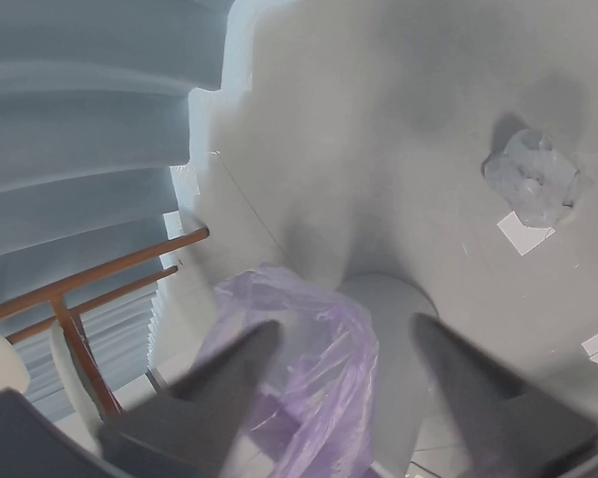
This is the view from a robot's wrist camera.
Prompt: Not the pixel distance, the real one: how far is the spot at (521, 156) from the spot at (177, 119)? Answer in a sentence.
Response: The actual distance between the spot at (521, 156) and the spot at (177, 119) is close to 23.1 inches.

Prompt: Which has the lower depth value, the spot at (310, 131) or the spot at (293, 187)? Answer in a sentence.
Response: Between the spot at (310, 131) and the spot at (293, 187), the one closer to the camera is the spot at (310, 131).

Prompt: How far is the spot at (334, 256) from me, looking through this camera? Answer in a sentence.
Response: The range from the camera to the spot at (334, 256) is 15.3 inches.

